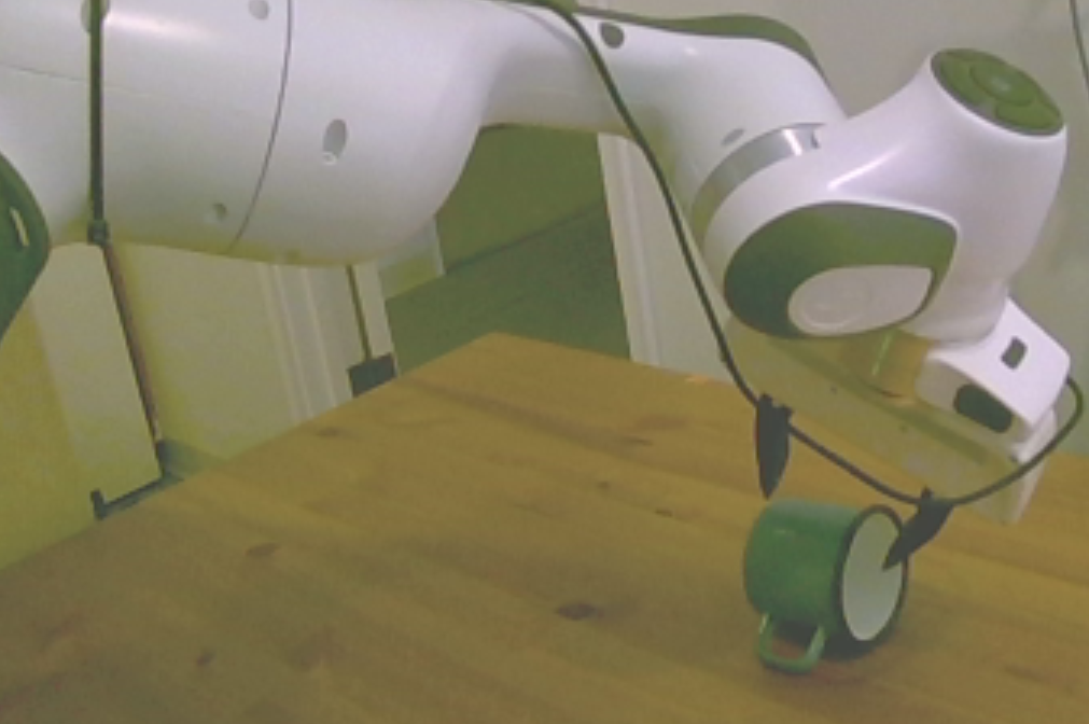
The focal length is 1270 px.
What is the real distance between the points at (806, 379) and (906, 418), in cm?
6.2
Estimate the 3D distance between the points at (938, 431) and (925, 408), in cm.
1.5
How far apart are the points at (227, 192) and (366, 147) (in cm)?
4.8
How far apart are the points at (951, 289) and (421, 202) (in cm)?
27.6
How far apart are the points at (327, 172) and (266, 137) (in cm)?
2.4
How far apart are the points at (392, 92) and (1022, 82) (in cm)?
29.9
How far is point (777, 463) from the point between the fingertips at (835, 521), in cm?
5.7
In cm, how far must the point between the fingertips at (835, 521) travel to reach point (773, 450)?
6.6
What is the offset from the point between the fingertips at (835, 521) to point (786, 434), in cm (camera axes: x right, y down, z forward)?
-3.3, -6.2, -3.2
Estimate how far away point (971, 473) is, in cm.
69.5
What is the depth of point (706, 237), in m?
0.587
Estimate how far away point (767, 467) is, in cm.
80.0
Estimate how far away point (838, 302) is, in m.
0.570
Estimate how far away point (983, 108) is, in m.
0.564
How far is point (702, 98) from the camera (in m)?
0.615
